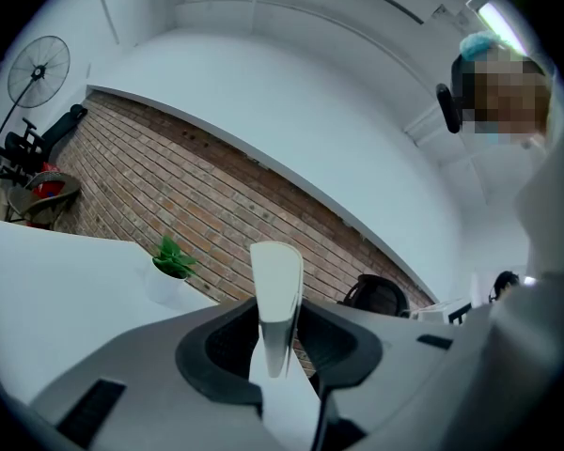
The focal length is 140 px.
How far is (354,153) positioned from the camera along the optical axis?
81.5 centimetres

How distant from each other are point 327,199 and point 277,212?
276 mm

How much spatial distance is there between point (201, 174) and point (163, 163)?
0.901ft

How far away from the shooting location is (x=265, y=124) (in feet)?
2.254

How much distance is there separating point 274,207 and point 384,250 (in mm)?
780

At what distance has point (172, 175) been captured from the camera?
65.9 centimetres

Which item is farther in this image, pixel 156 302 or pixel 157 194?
pixel 157 194

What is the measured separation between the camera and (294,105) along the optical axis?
766 millimetres

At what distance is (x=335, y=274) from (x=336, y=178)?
1.843 ft

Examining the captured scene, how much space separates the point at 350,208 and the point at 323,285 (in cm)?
46.1

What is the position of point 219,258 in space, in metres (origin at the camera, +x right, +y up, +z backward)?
(-0.310, -0.166, -0.659)

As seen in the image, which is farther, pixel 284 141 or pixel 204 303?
pixel 284 141

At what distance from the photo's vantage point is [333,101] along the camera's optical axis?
0.873 metres

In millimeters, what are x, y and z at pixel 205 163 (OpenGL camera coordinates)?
(-434, 360, -715)

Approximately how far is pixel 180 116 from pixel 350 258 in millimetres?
1412

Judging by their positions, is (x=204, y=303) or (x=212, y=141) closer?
(x=204, y=303)

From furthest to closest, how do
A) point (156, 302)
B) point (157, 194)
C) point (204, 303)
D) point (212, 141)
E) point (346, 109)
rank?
point (346, 109) → point (212, 141) → point (157, 194) → point (204, 303) → point (156, 302)

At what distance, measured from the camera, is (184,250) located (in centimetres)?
62.1

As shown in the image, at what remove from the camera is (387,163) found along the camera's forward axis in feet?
2.949

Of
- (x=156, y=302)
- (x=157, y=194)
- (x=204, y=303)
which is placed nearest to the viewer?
(x=156, y=302)

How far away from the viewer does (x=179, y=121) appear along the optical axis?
0.707 m

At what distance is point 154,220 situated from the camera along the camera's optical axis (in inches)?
23.61

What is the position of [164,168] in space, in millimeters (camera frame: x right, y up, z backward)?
(-681, 335, -650)
